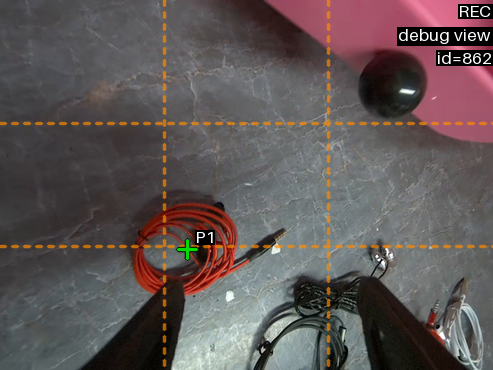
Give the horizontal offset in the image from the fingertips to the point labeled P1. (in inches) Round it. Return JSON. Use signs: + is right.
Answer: {"right_in": -2}
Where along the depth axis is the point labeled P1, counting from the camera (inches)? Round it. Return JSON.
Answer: {"value_in": 7}
